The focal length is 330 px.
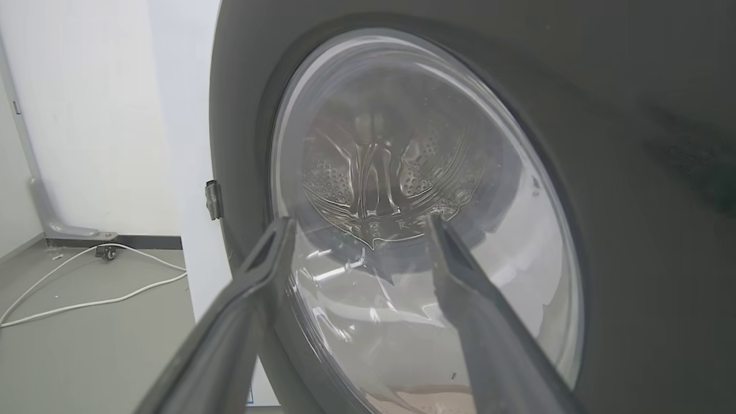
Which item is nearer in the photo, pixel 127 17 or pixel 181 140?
pixel 181 140

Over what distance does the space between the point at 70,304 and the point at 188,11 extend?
91.8cm

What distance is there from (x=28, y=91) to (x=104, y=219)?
1.369 feet

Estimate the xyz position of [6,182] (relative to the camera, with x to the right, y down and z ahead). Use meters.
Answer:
(-1.017, -0.070, 0.883)

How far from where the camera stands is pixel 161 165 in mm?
989

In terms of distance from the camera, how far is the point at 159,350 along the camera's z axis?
2.444ft

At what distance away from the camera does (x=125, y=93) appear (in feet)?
2.98

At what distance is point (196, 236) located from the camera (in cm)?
45.0

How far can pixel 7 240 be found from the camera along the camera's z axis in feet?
2.94

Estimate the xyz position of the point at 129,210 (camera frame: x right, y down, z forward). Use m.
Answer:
(-0.771, 0.011, 1.061)

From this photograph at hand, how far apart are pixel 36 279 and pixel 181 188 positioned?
3.016ft

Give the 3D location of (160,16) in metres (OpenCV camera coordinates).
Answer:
(-0.220, -0.202, 0.342)

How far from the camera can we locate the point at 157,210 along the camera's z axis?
1.07 m

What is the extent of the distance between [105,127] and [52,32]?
0.867 feet

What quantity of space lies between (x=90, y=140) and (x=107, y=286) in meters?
0.43

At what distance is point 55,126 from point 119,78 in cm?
26.0

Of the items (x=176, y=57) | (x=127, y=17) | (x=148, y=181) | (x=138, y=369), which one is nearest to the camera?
(x=176, y=57)

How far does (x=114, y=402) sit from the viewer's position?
62.6 centimetres

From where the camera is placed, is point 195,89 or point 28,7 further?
point 28,7

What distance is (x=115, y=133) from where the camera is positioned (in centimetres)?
95.3

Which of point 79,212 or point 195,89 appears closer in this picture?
point 195,89

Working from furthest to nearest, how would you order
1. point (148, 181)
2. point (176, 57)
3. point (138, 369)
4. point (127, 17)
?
point (148, 181)
point (127, 17)
point (138, 369)
point (176, 57)

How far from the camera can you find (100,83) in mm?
891
